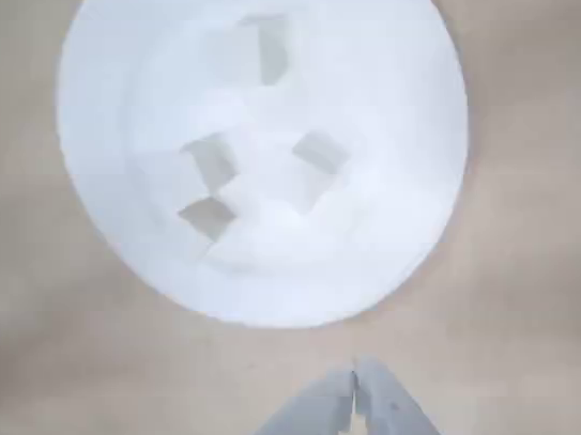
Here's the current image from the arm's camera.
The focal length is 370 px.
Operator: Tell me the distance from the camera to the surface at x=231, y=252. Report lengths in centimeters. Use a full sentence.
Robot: Along the camera's viewing axis, the surface at x=231, y=252 is 21.1 cm out.
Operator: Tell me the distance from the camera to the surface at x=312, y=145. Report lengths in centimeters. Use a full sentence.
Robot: Along the camera's viewing axis, the surface at x=312, y=145 is 18.7 cm out.
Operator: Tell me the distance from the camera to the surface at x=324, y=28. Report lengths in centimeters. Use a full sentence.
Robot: Along the camera's viewing axis, the surface at x=324, y=28 is 17.1 cm out.
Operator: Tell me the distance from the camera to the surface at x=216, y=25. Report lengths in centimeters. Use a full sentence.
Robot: Along the camera's viewing axis, the surface at x=216, y=25 is 17.7 cm out.
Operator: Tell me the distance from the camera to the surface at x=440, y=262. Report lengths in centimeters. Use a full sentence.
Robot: Along the camera's viewing axis, the surface at x=440, y=262 is 20.0 cm out.
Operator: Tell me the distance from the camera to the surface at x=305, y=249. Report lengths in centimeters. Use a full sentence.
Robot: Along the camera's viewing axis, the surface at x=305, y=249 is 20.3 cm out.
